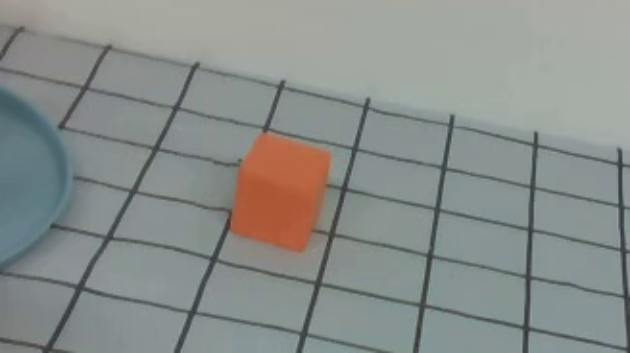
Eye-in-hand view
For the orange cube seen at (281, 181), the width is 3.8 centimetres.
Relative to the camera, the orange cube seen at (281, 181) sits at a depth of 51.4 centimetres.
